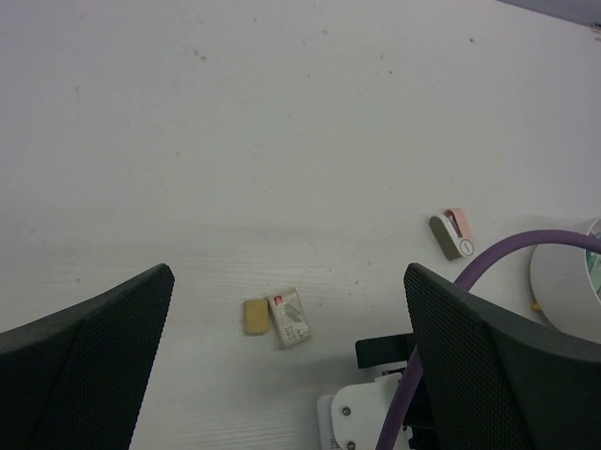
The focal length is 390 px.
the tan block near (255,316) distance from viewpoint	379mm
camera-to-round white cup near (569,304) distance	439mm
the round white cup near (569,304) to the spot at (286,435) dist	350mm
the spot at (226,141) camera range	441mm
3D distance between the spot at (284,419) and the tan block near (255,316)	102mm
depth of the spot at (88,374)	93mm
